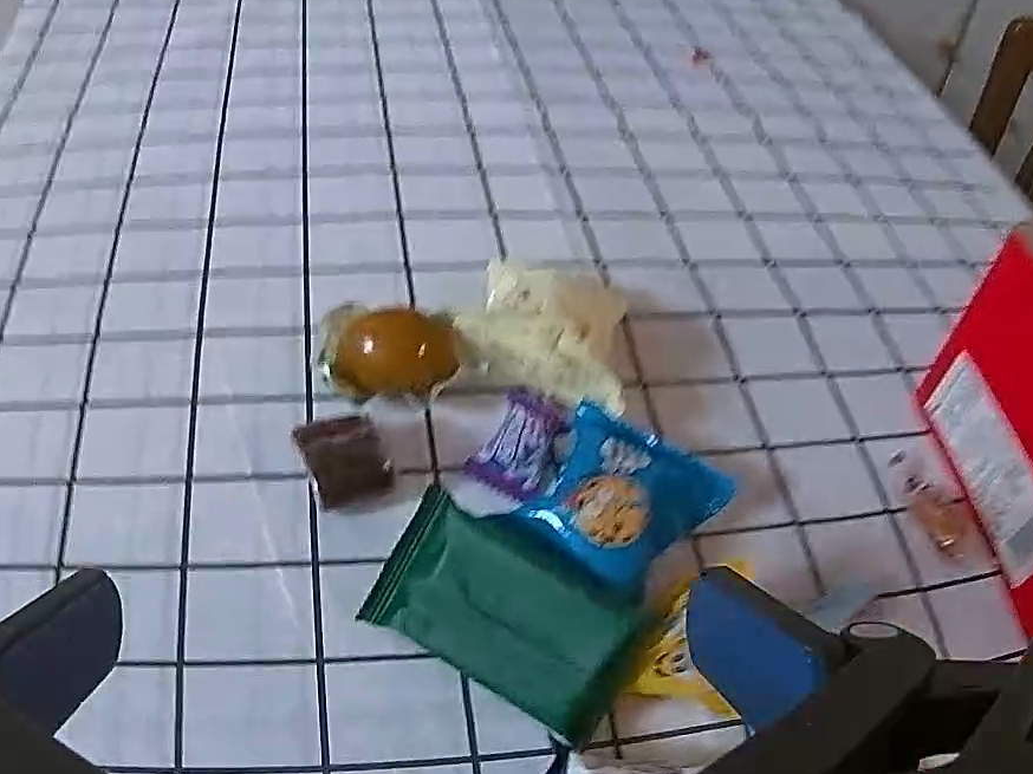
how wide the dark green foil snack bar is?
roughly 1.9 in
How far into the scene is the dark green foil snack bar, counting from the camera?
I'd estimate 11.1 in.
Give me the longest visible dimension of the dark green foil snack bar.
3.4 in.
